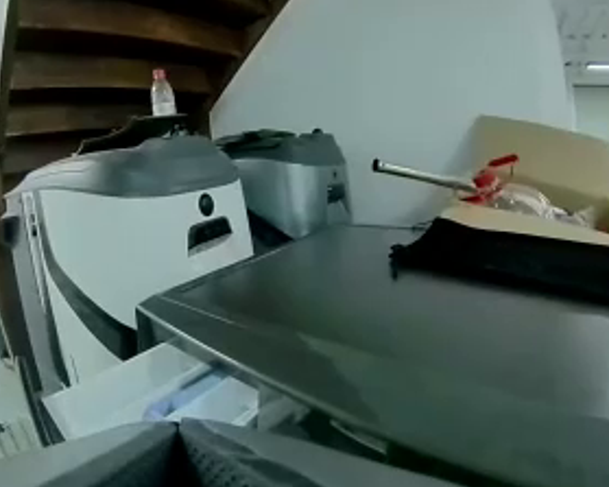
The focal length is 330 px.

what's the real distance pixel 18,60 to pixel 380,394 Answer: Roughly 152.4 cm.
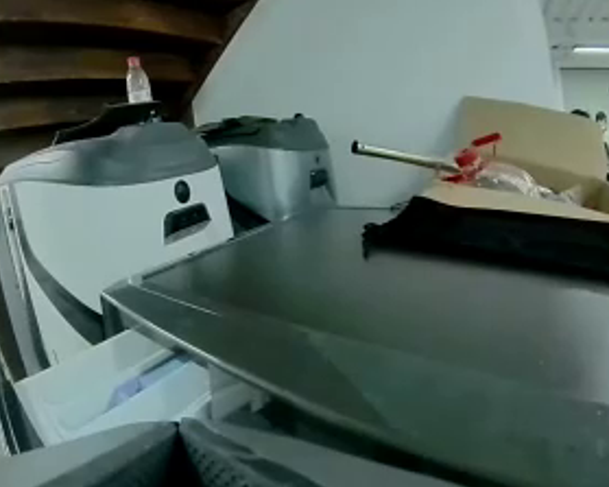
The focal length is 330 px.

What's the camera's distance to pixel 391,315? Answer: Roughly 26.4 cm.
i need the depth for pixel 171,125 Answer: Roughly 68.6 cm.
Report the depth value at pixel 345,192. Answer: Roughly 167.5 cm.
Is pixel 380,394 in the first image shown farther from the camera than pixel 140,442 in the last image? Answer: Yep.
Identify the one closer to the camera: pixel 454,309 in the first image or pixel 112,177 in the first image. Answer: Pixel 454,309 in the first image.
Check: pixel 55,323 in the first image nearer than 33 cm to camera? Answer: Nope.
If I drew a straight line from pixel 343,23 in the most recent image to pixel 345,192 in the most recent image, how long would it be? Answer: Roughly 78.3 cm.
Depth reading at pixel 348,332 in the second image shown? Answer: Roughly 24.0 cm.
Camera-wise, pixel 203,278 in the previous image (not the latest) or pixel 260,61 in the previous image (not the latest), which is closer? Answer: Pixel 203,278 in the previous image (not the latest).
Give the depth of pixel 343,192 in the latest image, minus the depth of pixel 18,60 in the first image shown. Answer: 82.1 cm.
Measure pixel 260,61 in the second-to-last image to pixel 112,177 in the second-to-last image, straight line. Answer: Roughly 140.2 cm.
